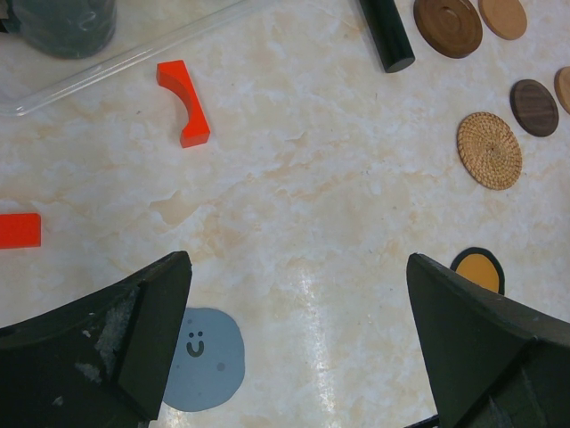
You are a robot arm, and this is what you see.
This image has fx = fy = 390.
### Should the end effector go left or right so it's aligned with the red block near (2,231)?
left

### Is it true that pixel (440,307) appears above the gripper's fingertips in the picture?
no

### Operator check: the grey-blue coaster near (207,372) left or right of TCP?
left

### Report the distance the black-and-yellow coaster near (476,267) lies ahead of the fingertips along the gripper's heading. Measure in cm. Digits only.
16.5

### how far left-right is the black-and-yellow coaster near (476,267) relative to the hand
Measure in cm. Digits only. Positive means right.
21.5

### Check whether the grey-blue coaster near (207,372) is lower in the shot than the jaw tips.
yes

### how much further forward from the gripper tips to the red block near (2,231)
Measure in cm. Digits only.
9.4

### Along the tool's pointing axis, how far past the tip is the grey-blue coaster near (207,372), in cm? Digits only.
2.6

